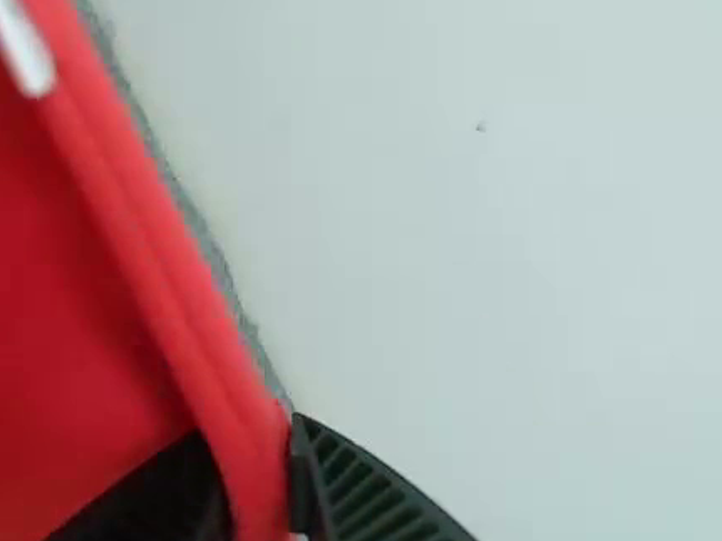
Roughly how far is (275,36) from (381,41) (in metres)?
0.04

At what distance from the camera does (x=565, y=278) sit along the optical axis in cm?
30.6

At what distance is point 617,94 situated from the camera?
0.26 meters

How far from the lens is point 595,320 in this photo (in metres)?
0.31

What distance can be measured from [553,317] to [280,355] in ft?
0.45

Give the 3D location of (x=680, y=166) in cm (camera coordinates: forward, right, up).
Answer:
(27.3, 11.3, 3.7)

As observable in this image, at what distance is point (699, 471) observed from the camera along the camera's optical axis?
34.2 centimetres

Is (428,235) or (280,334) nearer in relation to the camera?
(428,235)

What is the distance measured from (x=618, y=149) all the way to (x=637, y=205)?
2.4 cm

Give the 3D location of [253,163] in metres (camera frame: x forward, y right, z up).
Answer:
(0.319, -0.045, 0.045)

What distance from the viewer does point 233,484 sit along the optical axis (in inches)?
4.47

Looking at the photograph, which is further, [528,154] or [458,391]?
[458,391]

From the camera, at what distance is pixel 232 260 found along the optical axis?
349mm

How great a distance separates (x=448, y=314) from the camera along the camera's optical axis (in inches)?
13.13

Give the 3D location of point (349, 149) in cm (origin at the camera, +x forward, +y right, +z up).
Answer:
(30.3, -0.5, 4.8)

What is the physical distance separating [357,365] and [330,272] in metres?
0.06

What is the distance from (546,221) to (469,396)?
10.2 centimetres

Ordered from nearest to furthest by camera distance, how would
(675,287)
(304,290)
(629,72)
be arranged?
(629,72)
(675,287)
(304,290)

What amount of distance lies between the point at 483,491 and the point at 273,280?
156 mm

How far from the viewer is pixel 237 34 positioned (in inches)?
11.35

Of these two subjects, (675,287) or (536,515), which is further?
(536,515)

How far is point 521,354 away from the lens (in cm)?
33.4

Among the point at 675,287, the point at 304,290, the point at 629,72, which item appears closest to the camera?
the point at 629,72
